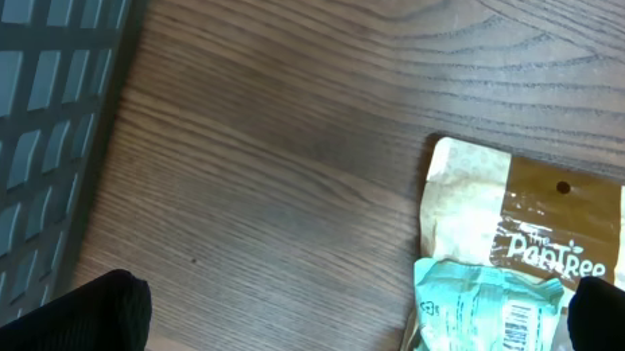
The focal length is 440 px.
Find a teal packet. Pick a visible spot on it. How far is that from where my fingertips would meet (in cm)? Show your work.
Where the fingertips would meet: at (349, 297), depth ≈ 9.5 cm
Teal packet: at (488, 314), depth ≈ 23.6 cm
Ahead = object depth - fingertip depth = 23.6 - 9.5 = 14.1 cm
Right of the fingertips ≈ 7.4 cm
Down from the fingertips ≈ 5.9 cm
Total distance = √(ahead² + right² + down²) = √(14.1² + 7.4² + 5.9²) = 17.0 cm
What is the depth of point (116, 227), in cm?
29.5
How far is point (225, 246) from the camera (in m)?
0.292
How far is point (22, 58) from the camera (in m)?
0.160
